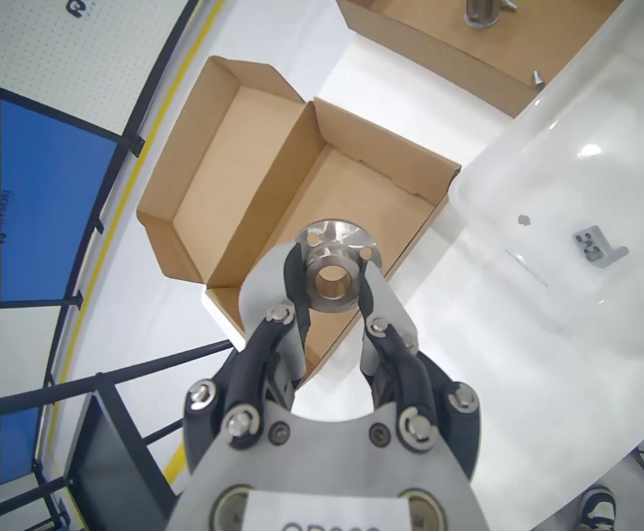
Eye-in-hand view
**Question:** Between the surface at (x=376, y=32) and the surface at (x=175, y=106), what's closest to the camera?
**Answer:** The surface at (x=376, y=32).

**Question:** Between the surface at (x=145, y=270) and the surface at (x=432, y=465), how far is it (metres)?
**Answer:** ~1.67 m.

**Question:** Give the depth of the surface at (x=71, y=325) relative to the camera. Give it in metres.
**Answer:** ~1.77 m.

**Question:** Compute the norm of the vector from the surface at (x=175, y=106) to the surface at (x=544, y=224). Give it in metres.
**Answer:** ~1.79 m.

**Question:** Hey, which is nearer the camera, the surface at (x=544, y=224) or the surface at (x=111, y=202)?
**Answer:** The surface at (x=544, y=224).

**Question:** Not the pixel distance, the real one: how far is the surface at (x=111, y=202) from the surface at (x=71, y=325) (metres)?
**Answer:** ~1.07 m.

